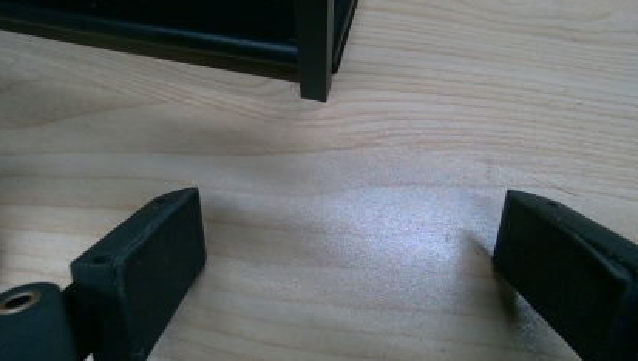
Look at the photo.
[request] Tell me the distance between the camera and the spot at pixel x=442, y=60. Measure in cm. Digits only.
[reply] 16.3
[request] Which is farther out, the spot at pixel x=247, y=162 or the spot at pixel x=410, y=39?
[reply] spot at pixel x=410, y=39
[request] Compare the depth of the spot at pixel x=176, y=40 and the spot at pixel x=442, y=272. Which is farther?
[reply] spot at pixel x=176, y=40
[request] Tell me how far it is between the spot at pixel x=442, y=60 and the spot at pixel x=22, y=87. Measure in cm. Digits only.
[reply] 20.6
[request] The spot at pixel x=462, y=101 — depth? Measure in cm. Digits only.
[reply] 15.4
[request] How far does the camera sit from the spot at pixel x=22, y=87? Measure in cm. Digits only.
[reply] 16.4
